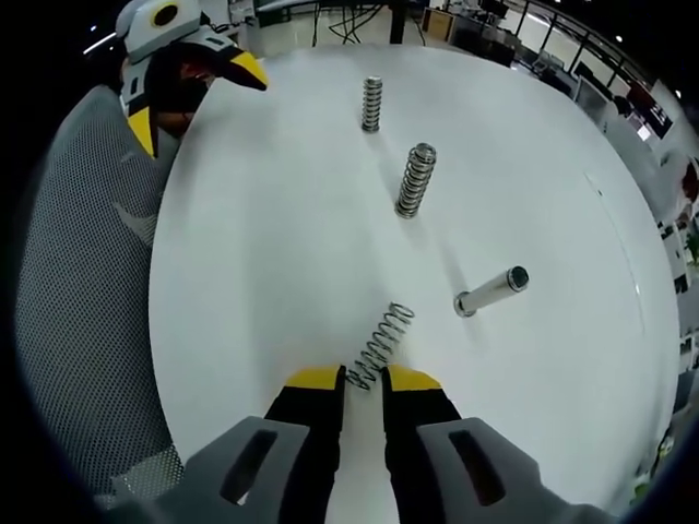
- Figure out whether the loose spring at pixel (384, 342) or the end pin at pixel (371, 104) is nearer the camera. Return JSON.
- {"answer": "loose spring"}
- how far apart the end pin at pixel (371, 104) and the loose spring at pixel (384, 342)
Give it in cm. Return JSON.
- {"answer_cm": 18.6}
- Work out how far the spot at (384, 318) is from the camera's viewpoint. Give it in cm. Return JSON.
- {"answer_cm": 13.4}
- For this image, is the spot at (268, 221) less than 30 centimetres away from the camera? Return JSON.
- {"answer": true}
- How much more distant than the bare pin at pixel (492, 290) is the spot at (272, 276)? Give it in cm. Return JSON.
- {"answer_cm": 4.1}
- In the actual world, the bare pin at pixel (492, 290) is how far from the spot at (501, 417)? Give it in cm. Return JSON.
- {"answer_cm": 9.6}
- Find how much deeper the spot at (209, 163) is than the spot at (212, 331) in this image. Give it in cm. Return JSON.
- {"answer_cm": 5.4}
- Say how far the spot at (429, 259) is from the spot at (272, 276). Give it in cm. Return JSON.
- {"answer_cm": 10.3}
